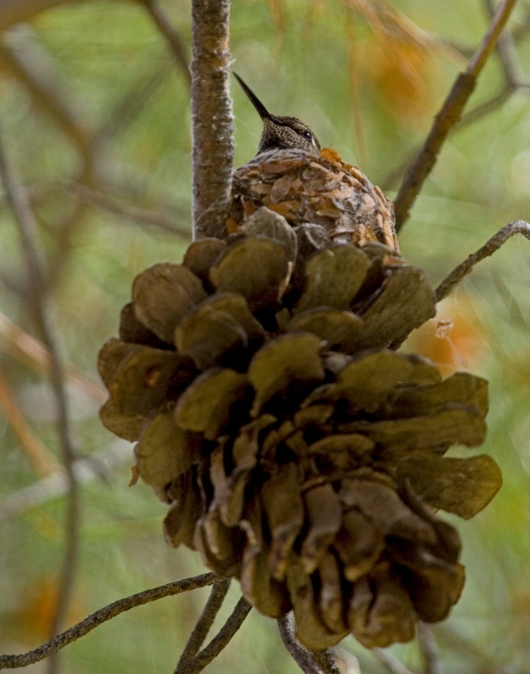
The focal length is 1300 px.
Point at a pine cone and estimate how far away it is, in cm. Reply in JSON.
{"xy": [301, 427], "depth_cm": 32.1}
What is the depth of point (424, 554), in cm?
30.5
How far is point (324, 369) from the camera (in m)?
0.323
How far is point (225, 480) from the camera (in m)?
0.313
